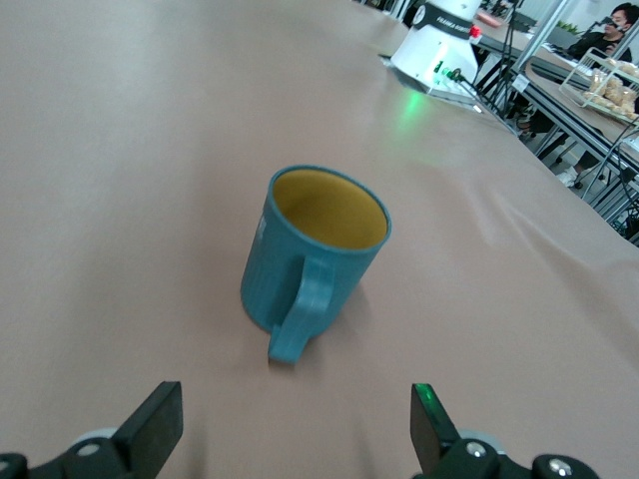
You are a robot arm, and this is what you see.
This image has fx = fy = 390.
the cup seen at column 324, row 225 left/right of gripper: Right
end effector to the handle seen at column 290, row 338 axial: 6.4 centimetres
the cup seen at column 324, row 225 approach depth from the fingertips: 13.2 centimetres
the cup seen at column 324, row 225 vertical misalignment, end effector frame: 6.5 centimetres up
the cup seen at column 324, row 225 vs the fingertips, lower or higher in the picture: Higher
